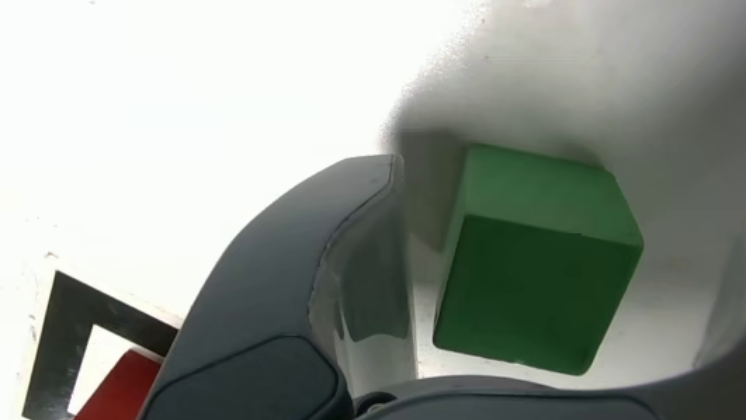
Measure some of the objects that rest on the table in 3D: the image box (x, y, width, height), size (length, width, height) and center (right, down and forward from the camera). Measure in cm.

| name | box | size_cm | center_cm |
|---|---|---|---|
| green cube | [434, 145, 209, 230] | [4.0, 4.0, 4.0] | [3.9, 1.0, 14.2] |

